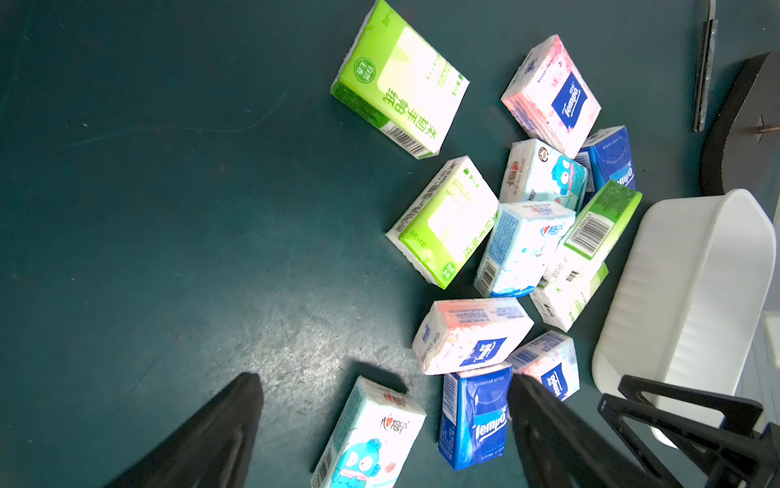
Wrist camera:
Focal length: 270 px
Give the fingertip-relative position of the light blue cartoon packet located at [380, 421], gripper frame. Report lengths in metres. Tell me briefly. 0.004 meters to the left, 0.093 meters down and 0.047 meters forward, gripper frame.
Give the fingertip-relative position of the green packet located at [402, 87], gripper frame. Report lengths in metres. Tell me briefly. 0.009 meters to the right, 0.089 meters up and 0.116 meters forward, gripper frame.
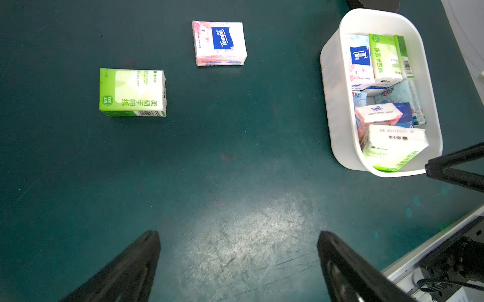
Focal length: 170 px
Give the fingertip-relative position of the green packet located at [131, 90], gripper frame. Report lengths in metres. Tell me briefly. 0.134 meters to the left, 0.052 meters up and 0.154 meters forward, gripper frame.
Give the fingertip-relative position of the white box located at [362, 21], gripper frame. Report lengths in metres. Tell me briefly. 0.188 meters to the right, 0.133 meters up and 0.251 meters forward, gripper frame.
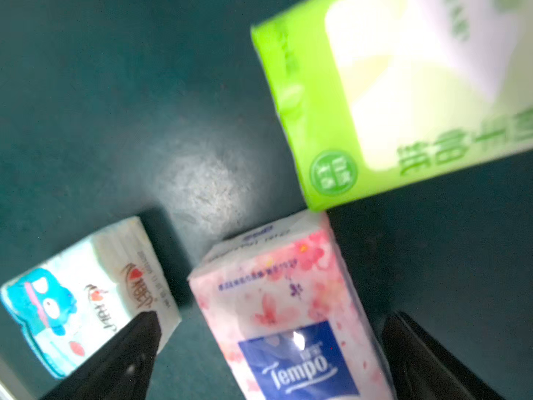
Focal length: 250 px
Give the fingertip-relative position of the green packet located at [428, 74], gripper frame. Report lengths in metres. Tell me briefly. 0.037 meters to the right, 0.084 meters up and 0.006 meters forward, gripper frame.
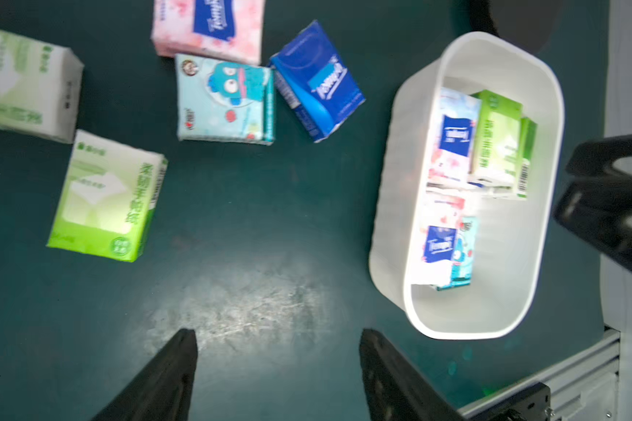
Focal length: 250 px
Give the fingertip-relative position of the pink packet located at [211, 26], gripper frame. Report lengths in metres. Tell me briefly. 0.048 meters to the left, 0.117 meters up and 0.144 meters forward, gripper frame.
